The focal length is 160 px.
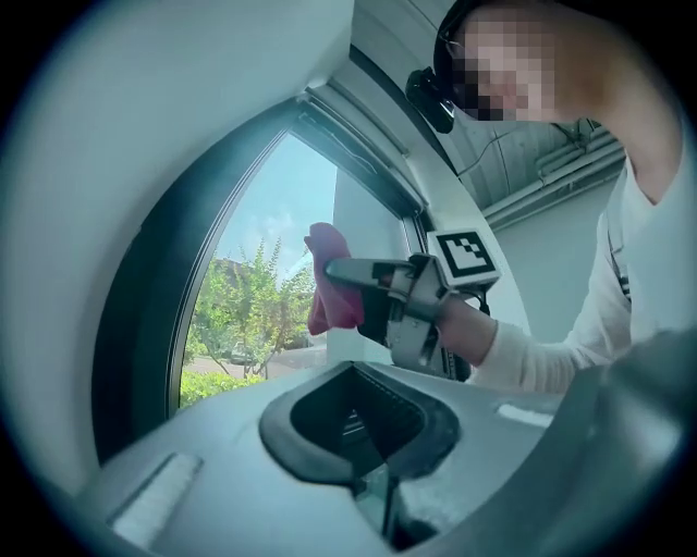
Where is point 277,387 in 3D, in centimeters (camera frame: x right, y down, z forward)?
(-3.5, 5.3, 6.8)

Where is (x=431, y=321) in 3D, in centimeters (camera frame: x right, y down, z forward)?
(7.8, 4.0, 14.3)

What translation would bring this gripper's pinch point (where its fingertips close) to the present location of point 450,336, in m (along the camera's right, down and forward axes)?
(0.094, 0.005, 0.036)

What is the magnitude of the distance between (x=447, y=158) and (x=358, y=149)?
1.298 meters

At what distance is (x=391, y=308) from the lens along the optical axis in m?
0.183

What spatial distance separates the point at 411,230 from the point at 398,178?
0.817ft

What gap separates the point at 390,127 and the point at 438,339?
4.472 ft

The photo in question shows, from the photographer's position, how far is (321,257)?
8.11 inches

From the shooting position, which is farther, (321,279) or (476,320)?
(321,279)

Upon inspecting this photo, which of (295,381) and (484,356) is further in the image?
(484,356)

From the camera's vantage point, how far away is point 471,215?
0.607m

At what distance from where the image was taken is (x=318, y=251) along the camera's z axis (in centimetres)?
20.7

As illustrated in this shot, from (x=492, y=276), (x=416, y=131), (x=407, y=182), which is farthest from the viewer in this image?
(x=416, y=131)

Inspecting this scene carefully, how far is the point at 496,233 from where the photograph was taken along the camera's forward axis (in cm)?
167.7

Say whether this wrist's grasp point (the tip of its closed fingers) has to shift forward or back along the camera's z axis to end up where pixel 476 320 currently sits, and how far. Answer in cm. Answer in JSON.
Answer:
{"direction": "forward", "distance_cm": 3.2}

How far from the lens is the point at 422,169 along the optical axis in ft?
2.972

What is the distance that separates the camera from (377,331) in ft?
0.636

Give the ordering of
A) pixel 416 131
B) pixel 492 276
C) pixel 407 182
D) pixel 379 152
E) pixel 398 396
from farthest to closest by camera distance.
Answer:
1. pixel 416 131
2. pixel 407 182
3. pixel 379 152
4. pixel 492 276
5. pixel 398 396

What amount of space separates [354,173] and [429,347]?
686mm

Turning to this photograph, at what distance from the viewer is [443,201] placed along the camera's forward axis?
73.5cm

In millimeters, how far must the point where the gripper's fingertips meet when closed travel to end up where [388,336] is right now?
59

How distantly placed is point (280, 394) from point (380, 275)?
13.8cm

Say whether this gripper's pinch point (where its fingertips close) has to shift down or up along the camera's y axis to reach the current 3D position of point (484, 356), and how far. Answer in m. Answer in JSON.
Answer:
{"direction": "down", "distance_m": 0.029}

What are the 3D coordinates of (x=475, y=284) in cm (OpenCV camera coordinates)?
(12.0, 0.5, 13.4)

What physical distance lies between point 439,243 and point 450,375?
53.1 cm

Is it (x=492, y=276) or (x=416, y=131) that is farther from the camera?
(x=416, y=131)

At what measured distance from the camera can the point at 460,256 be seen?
0.467ft
